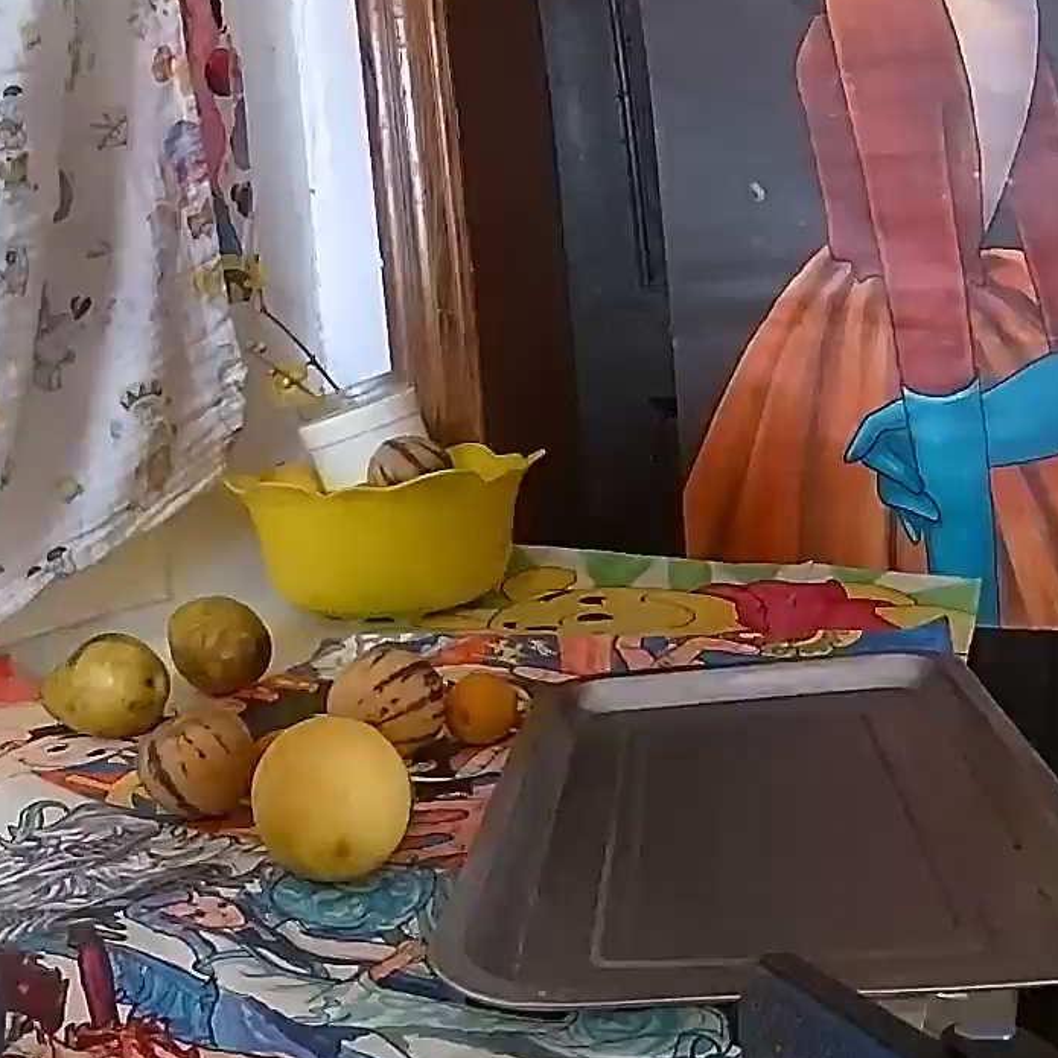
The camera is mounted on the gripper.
If the tiny orange fruit @ (480,705) were moved to the other side of the round green fruit @ (219,641), which way would it travel in the picture, right or left?

left

Would 'it's to the right of the pear' be a correct hint for locating the yellow lemon in this photo?

yes

